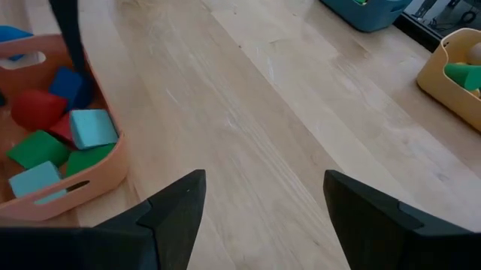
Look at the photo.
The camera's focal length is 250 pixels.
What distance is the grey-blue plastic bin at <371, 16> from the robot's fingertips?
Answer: The distance from the fingertips to the grey-blue plastic bin at <371, 16> is 15.3 inches.
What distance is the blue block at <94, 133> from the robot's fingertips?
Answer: The distance from the fingertips to the blue block at <94, 133> is 6.6 inches.
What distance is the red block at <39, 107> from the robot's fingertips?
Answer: The distance from the fingertips to the red block at <39, 107> is 8.6 inches.
